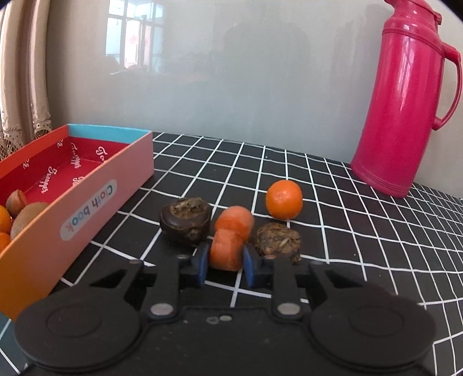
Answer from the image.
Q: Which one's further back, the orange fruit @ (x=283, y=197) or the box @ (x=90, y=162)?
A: The box
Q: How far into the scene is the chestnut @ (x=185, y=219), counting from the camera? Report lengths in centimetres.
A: 17.3 centimetres
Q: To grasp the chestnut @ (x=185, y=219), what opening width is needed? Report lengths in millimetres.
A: 43 millimetres
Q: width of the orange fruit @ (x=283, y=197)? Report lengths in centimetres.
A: 3.7 centimetres
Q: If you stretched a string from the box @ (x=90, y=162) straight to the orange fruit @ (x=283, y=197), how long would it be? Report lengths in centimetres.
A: 28.0 centimetres
